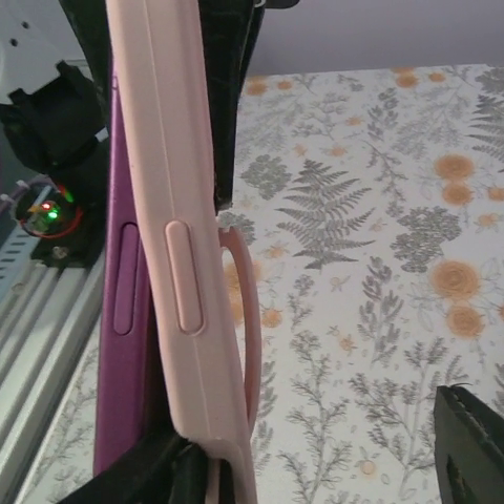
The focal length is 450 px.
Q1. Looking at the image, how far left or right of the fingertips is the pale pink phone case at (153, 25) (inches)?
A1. 1.0 in to the left

